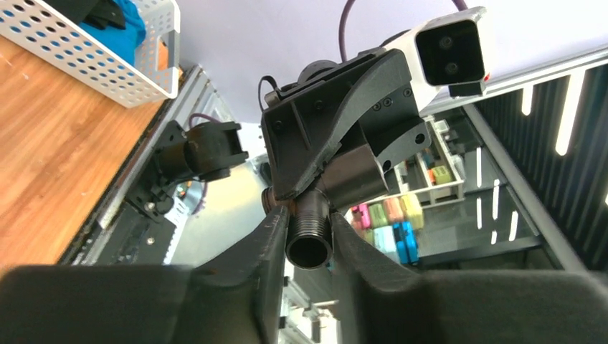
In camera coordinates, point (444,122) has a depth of 530.6 cm.
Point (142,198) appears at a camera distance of 46.0 cm.
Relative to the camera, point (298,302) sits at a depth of 89.5 cm.
